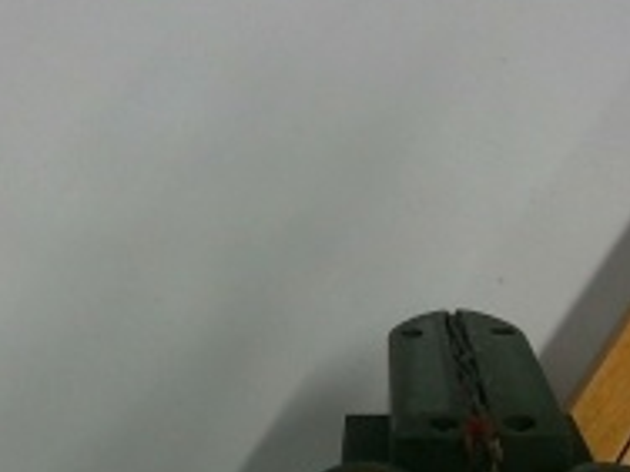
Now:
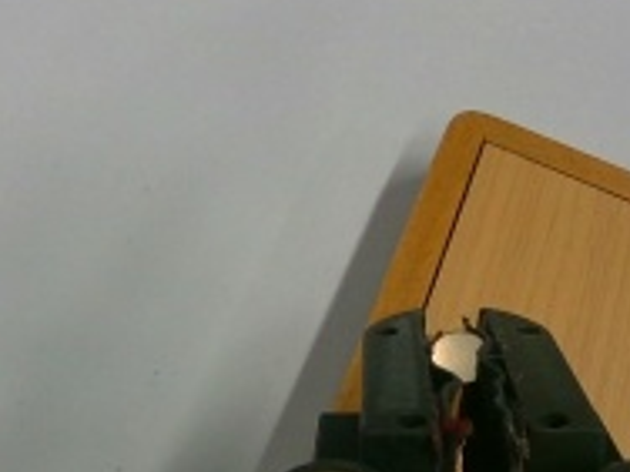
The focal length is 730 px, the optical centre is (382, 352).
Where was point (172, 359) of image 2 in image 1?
[545, 177]
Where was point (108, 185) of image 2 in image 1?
[476, 2]
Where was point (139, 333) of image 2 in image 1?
[511, 149]
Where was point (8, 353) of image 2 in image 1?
[389, 159]
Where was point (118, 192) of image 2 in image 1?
[487, 9]
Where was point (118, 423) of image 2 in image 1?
[495, 234]
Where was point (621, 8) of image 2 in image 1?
out of view
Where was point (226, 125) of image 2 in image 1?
out of view
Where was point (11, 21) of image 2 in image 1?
out of view
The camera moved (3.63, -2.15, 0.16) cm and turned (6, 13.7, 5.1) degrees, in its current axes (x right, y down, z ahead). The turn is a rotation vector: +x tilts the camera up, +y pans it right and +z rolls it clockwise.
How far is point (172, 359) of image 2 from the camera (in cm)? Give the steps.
Match in image 1: (545, 177)
Lens distortion: small
With the camera's turn undone = (545, 177) rotated by (-6, -13.7, -5.1) degrees = (354, 254)
Parallax in x = 354 - 172 = 182 px
Pixels from centre = 354 - 382 = -28 px
Depth = (focal length * move right - pixels from centre * move ahead) / parallax = (730 * 3.63 - (-28) * 0.16) / 182 = (2649.9 - (-4.48)) / 182 = 2654.38 / 182 = 14.6 cm
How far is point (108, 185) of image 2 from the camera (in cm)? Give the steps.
Match in image 1: (476, 2)
Lens distortion: small
With the camera's turn undone = (476, 2) rotated by (-6, -13.7, -5.1) degrees = (273, 92)
Parallax in x = 273 - 108 = 165 px
Pixels from centre = 273 - 382 = -109 px
Depth = (focal length * move right - pixels from centre * move ahead) / parallax = (730 * 3.63 - (-109) * 0.16) / 165 = (2649.9 - (-17.44)) / 165 = 2667.34 / 165 = 16.2 cm
